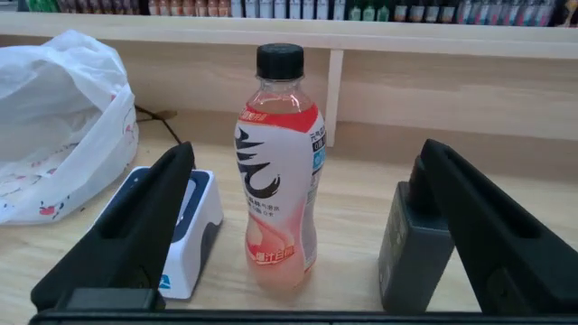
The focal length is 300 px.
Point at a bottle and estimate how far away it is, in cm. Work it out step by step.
Location: (277, 171)
Endpoints: (238, 167), (321, 167)
Size in pixels = 321 − 238 = 83 px
Actual size ≈ 5.8 cm
Distance from the camera = focal length × actual size ÷ size in pixels = 300 × 5.8 ÷ 83 = 21.0 cm
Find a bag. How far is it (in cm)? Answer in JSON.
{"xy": [54, 126], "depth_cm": 54.3}
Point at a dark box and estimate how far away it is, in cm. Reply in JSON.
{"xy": [411, 248], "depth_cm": 21.3}
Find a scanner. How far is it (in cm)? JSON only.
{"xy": [184, 229], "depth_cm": 26.3}
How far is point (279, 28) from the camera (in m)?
0.458
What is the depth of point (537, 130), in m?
0.504
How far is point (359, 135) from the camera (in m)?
0.523
